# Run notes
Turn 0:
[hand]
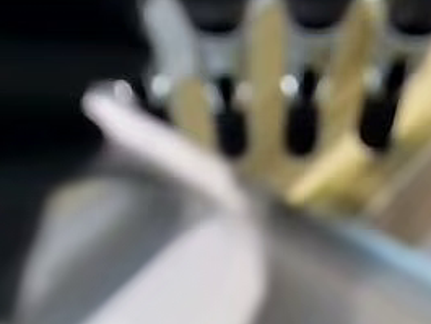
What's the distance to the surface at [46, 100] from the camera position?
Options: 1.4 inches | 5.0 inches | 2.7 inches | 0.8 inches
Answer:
2.7 inches
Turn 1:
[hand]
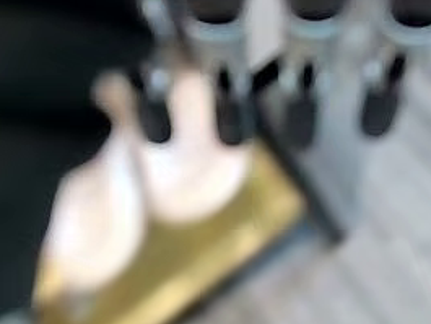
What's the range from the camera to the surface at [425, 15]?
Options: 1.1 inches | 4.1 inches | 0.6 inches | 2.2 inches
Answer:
4.1 inches
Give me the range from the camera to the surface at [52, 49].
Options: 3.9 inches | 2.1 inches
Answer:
3.9 inches
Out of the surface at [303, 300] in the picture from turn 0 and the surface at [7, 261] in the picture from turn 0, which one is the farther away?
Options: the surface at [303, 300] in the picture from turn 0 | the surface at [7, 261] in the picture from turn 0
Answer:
the surface at [303, 300] in the picture from turn 0
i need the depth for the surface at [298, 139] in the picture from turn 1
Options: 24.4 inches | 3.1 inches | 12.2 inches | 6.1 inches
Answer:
6.1 inches
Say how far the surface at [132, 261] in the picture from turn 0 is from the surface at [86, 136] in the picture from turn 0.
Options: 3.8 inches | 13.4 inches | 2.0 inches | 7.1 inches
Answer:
3.8 inches
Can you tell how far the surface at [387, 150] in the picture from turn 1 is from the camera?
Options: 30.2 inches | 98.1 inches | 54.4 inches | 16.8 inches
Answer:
30.2 inches
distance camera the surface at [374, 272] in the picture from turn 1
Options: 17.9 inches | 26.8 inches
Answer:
26.8 inches
